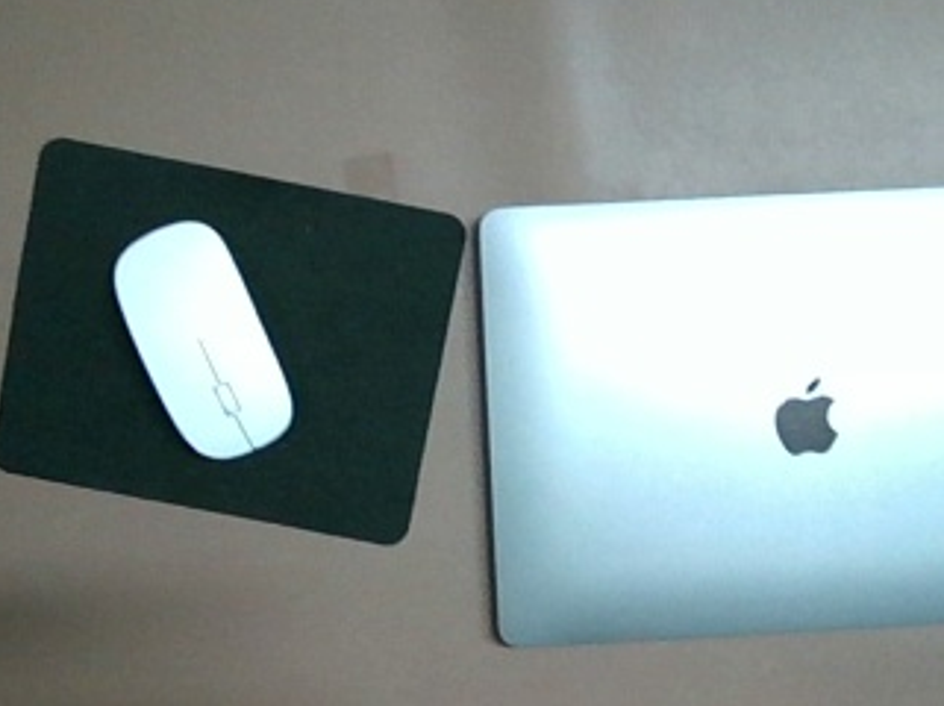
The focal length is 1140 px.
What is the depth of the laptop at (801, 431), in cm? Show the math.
Physical span ≈ 21.1 cm
Edge pixels: (791, 194), (811, 629)
Apparent span = √((811 - 791)² + (629 - 194)²) = 435 px
Distance = focal length × physical span / apparent span = 1140 × 21.1 / 435 = 55.3 cm
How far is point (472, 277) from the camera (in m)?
0.547
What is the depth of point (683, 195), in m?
0.543
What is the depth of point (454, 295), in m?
0.546
